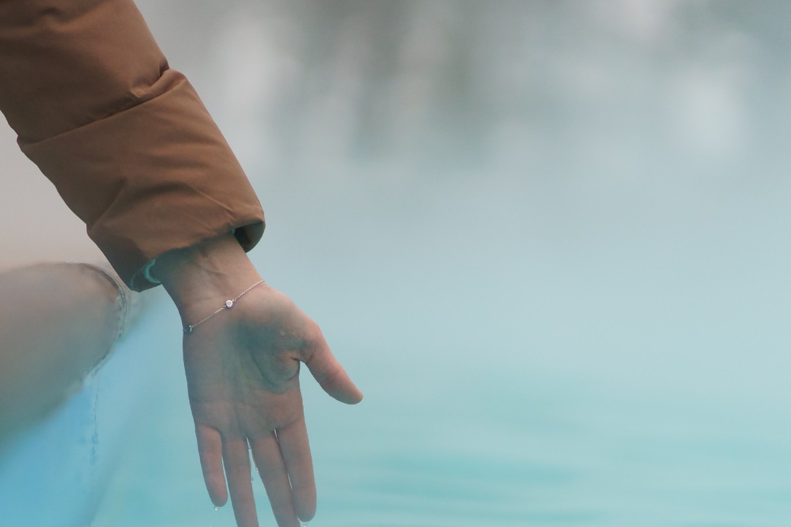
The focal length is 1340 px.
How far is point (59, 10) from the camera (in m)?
0.882
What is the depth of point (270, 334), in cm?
92.5
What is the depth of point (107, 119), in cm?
89.4
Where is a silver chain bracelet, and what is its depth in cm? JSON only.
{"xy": [221, 308], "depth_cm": 92.9}
